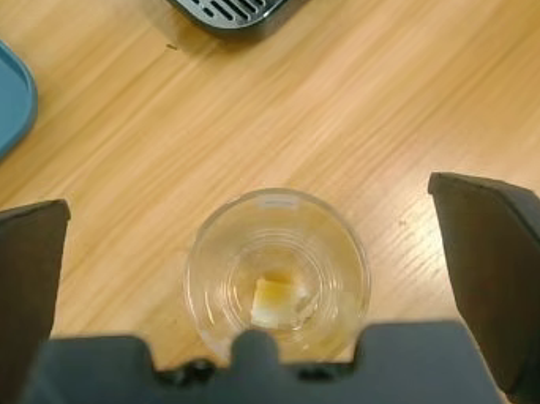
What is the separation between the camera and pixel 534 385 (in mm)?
83

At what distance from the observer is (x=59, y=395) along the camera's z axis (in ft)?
0.163

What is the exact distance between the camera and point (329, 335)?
25.2cm

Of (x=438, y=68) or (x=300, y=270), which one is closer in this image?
(x=300, y=270)

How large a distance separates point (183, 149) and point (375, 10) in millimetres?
144

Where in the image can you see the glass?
(275, 272)

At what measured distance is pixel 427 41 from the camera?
29.2cm

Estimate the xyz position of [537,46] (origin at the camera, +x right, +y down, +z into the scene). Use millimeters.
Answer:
(158, -92, 291)

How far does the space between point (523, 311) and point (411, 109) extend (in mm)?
215

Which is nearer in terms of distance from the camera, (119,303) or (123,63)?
(119,303)

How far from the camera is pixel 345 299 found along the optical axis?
25.5cm

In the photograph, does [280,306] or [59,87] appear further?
[59,87]

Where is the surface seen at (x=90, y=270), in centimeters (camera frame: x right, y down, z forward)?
(-10.2, 3.9, 26.1)

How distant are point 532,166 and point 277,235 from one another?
15.0cm

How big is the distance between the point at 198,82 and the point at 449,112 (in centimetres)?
14.9

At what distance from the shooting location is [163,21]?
29.8cm

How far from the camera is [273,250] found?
10.34 inches

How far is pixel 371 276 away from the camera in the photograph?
25.8 centimetres
